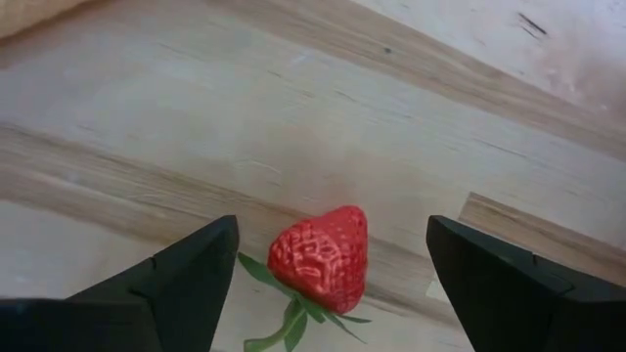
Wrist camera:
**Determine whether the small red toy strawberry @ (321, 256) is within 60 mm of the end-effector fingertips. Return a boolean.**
True

